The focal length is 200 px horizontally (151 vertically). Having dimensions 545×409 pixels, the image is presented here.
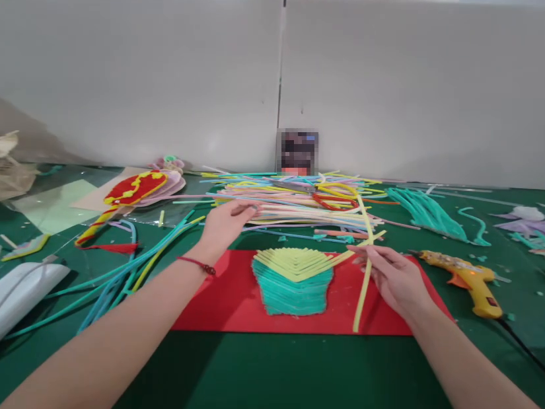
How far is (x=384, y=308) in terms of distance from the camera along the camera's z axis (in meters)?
0.284

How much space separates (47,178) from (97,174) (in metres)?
0.126

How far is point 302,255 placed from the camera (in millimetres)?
342

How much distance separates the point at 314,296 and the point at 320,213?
19.0 cm

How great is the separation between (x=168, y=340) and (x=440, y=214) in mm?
567

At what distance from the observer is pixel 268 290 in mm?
296

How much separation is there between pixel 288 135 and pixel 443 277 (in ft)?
1.537

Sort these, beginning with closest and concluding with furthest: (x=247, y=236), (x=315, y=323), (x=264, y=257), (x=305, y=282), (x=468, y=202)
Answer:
(x=315, y=323) → (x=305, y=282) → (x=264, y=257) → (x=247, y=236) → (x=468, y=202)

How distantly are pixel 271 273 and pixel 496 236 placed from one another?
1.562 feet

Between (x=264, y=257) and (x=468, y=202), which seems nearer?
(x=264, y=257)

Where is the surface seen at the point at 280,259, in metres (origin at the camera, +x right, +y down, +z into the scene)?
(0.013, 0.122, 0.336)

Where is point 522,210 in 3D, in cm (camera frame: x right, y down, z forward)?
(57.0, 1.8, 46.0)

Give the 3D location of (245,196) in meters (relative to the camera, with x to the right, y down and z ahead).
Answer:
(-0.057, -0.022, 0.440)

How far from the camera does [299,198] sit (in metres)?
0.445

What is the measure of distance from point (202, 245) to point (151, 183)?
12.06 inches

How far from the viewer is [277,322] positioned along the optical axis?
0.870ft

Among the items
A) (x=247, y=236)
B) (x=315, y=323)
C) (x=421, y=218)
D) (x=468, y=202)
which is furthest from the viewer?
(x=468, y=202)

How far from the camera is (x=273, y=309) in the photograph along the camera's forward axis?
27.4 cm

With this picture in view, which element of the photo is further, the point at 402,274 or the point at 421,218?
the point at 421,218

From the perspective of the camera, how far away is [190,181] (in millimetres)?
552

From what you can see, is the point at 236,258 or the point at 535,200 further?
the point at 535,200

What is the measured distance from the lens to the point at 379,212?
0.472 m

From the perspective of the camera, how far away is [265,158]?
1.802 ft
